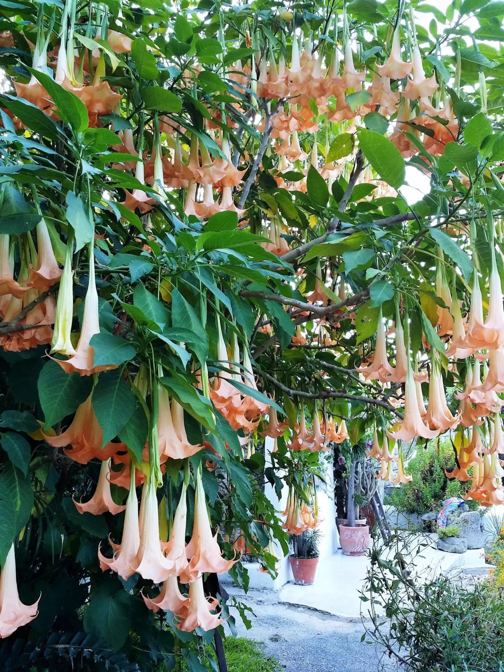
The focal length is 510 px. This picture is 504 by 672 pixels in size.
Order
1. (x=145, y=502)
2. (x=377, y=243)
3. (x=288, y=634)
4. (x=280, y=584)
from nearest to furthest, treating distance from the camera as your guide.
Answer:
1. (x=145, y=502)
2. (x=377, y=243)
3. (x=288, y=634)
4. (x=280, y=584)

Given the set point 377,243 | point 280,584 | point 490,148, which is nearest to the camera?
point 490,148

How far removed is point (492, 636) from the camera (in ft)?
6.28

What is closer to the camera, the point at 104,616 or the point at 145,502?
the point at 145,502

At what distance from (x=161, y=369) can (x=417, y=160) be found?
783mm

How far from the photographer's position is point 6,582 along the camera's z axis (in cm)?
75

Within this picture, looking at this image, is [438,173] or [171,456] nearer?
[171,456]

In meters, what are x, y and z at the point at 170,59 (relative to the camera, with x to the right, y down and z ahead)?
(-0.19, -0.65, 1.19)

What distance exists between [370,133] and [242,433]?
1.23 metres

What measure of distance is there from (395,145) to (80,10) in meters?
0.79

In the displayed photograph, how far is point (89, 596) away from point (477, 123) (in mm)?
1329

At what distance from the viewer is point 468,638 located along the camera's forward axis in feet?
6.40

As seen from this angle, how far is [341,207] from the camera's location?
135 centimetres

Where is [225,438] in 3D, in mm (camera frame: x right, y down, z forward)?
(-40, 154, 766)

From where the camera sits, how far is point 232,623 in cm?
190

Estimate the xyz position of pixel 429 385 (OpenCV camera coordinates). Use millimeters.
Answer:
(391, 109, 1124)

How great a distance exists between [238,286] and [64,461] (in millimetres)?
522

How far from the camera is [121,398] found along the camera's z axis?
2.10 ft

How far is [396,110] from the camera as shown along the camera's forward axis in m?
1.35

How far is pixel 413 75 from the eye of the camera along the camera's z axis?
118cm

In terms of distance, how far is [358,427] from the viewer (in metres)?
2.15

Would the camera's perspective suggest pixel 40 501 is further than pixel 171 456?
Yes

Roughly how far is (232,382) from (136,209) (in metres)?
0.62
